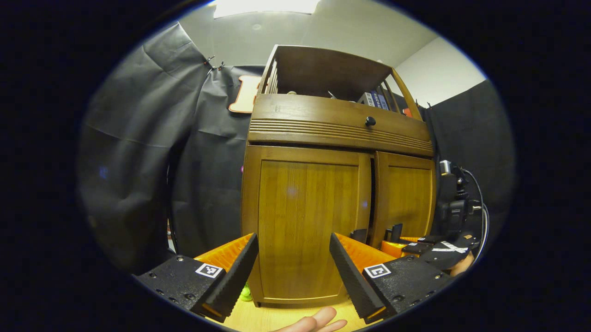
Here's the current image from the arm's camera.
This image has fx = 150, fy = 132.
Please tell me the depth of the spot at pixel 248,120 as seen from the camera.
It's roughly 68.2 cm from the lens.
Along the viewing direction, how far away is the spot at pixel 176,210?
Its depth is about 43.2 cm.
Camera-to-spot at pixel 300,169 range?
Somewhere near 28.1 cm.
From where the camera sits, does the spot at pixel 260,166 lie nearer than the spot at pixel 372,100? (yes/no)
Yes
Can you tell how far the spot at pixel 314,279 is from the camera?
The camera is 24.9 cm from the spot at pixel 314,279.
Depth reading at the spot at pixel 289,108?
I'd estimate 30.6 cm.
